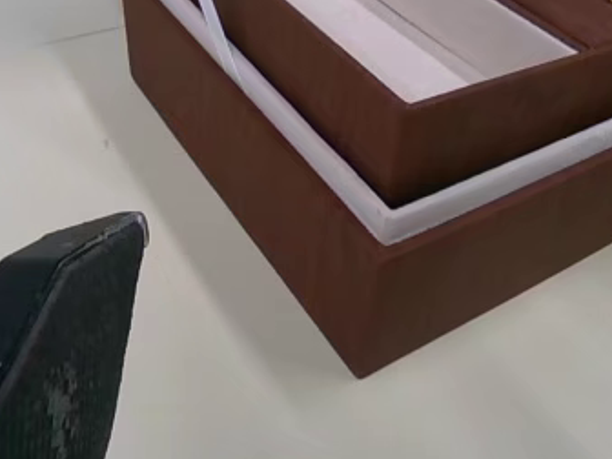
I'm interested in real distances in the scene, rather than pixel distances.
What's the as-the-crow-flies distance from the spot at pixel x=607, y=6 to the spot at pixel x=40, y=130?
20.9 cm
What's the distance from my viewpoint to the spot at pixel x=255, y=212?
22.7 cm
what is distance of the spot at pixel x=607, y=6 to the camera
21.7 cm
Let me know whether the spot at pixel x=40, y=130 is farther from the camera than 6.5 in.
yes
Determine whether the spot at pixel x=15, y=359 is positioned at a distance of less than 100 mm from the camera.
yes
